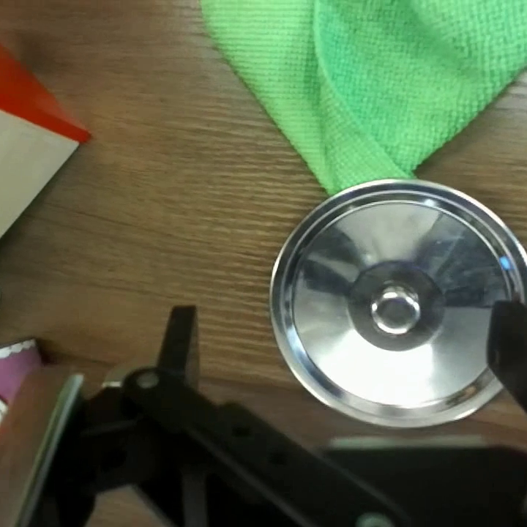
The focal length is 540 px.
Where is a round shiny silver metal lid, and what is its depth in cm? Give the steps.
Location: (402, 258)
Endpoints: (349, 415), (448, 187)
Apparent span = √((448 - 349)² + (415 - 187)²) = 249 px
True span ≈ 9.5 cm
Depth = focal length · true span / apparent span = 540 · 9.5 / 249 = 20.6 cm
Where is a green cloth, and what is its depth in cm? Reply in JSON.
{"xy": [373, 74], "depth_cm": 19.8}
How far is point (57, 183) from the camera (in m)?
0.256
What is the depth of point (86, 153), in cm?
25.0
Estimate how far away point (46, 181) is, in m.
0.253
